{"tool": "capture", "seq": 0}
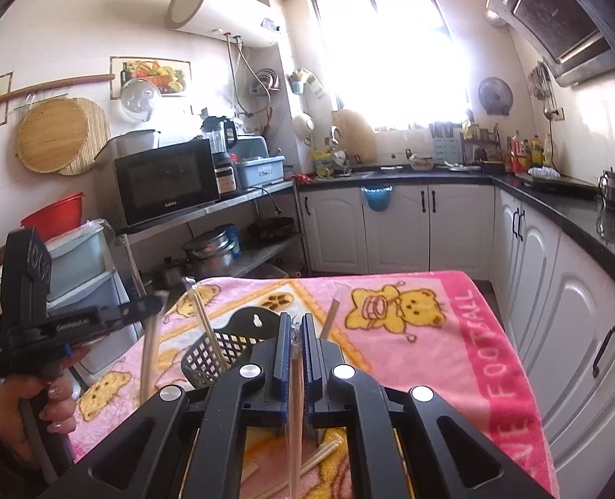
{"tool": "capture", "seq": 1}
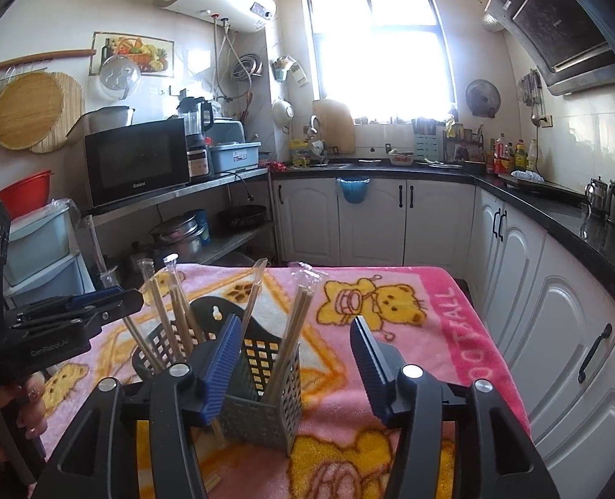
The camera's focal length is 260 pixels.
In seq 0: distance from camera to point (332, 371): 79 mm
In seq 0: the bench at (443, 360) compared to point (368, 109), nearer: the bench at (443, 360)
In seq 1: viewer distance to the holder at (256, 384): 276 mm
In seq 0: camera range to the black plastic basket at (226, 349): 327 mm
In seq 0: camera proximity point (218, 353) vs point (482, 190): point (218, 353)
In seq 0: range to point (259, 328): 298 mm
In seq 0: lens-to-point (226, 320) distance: 561 mm
